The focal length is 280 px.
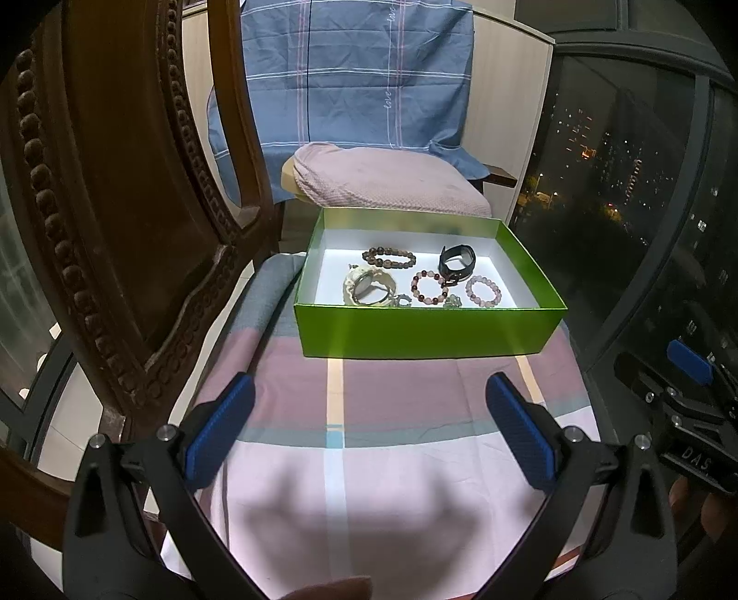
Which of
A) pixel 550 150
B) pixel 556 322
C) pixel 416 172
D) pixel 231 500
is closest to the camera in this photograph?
pixel 231 500

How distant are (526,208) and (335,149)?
0.95m

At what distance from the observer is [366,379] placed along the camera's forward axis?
0.870 ft

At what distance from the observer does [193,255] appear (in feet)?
0.66

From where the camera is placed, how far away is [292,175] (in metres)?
0.47

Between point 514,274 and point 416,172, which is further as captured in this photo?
point 416,172

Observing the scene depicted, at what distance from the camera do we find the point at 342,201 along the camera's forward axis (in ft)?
1.43

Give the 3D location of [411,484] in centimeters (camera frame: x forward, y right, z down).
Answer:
(18.6, 3.4, 15.1)

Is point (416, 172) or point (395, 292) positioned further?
point (416, 172)

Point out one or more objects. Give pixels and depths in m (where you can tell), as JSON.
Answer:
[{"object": "green box", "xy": [429, 330], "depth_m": 0.255}, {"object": "mixed bead bracelet", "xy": [429, 287]}, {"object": "watch", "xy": [369, 286], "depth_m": 0.364}]

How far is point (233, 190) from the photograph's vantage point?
0.84 metres

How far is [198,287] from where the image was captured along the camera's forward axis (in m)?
0.20

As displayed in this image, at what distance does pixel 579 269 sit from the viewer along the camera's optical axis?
0.80 metres

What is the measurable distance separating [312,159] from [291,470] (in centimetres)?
53.4

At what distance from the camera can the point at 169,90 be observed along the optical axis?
5.19 inches

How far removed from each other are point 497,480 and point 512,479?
0.051ft

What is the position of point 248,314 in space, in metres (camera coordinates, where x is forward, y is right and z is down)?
(0.272, -0.123, 0.021)

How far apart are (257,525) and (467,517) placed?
0.16 m
